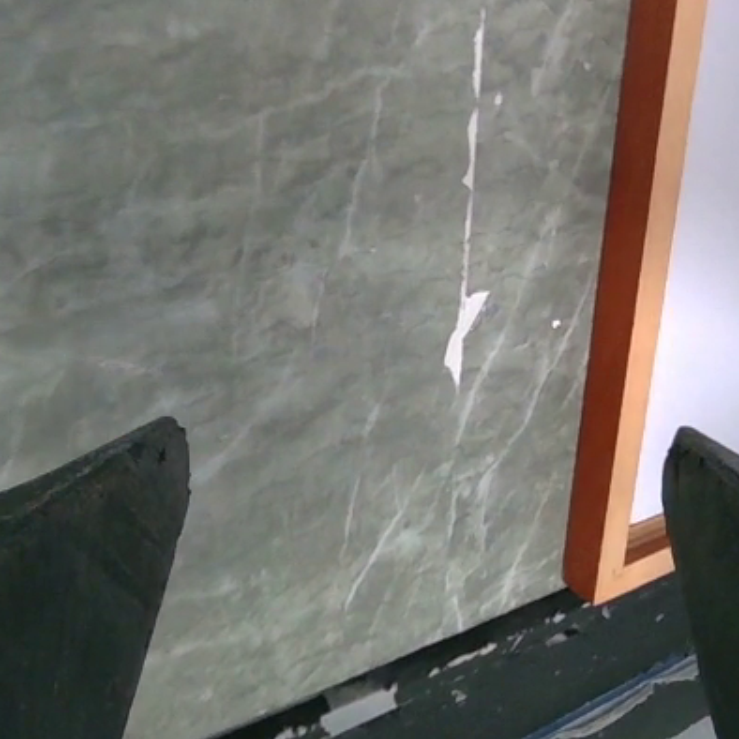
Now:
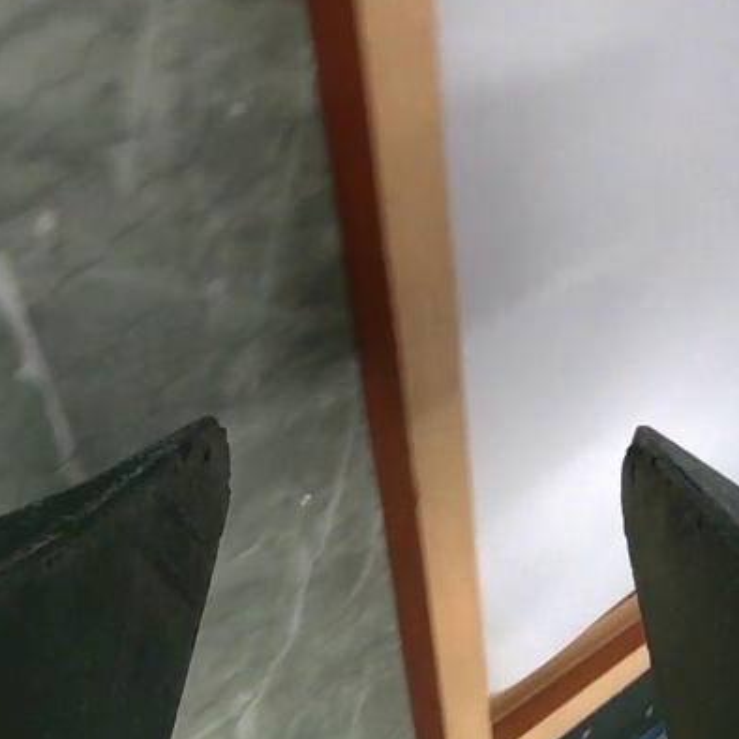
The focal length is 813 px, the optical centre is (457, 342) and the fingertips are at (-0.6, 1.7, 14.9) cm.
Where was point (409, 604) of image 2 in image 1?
[589, 432]
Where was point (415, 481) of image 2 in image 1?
[630, 336]
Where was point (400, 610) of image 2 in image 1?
[581, 436]
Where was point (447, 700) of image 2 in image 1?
[610, 499]
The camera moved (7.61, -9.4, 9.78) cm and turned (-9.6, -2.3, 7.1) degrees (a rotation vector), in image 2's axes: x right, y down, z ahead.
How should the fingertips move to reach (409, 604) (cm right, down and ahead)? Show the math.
In image 1: (589, 432)
Lens distortion: small
Corrected for the turn = (589, 432) rotated by (9.6, 2.3, -7.1) degrees = (624, 277)
Parallax in y = 277 - 604 = -327 px
Pixels from centre = 277 - 342 = -65 px
Depth = (focal length · move down - pixels from centre · move ahead) / parallax = (813 · (-9.4) - (-65) · 9.78) / (-327) = (-7642.2 - (-635.7)) / (-327) = -7006.5 / (-327) = 21.4 cm
Right of the camera = (x - centre x) · depth / focal length = (409 - 457) · 21.4 / 813 = -1.3 cm
Down from the camera = (y - centre y) · depth / focal length = (604 - 342) · 21.4 / 813 = 6.9 cm
Offset = (right, down, depth) - fingertips = (-1.3, 6.9, 21.4) - (-0.6, 1.7, 14.9) = (-0.7, 5.2, 6.5) cm
If I closed now, would that point be between the fingertips? no
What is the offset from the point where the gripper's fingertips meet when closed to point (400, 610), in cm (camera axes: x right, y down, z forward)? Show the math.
In image 1: (581, 436)
Lens distortion: small
Corrected for the turn = (581, 436) rotated by (9.6, 2.3, -7.1) degrees = (616, 282)
Parallax in y = 282 - 610 = -328 px
Pixels from centre = 282 - 342 = -60 px
Depth = (focal length · move down - pixels from centre · move ahead) / parallax = (813 · (-9.4) - (-60) · 9.78) / (-328) = (-7642.2 - (-586.8)) / (-328) = -7055.4 / (-328) = 21.5 cm
Right of the camera = (x - centre x) · depth / focal length = (400 - 457) · 21.5 / 813 = -1.5 cm
Down from the camera = (y - centre y) · depth / focal length = (610 - 342) · 21.5 / 813 = 7.1 cm
Offset = (right, down, depth) - fingertips = (-1.5, 7.1, 21.5) - (-0.6, 1.7, 14.9) = (-0.9, 5.4, 6.6) cm
If I closed now, would that point be between the fingertips? no
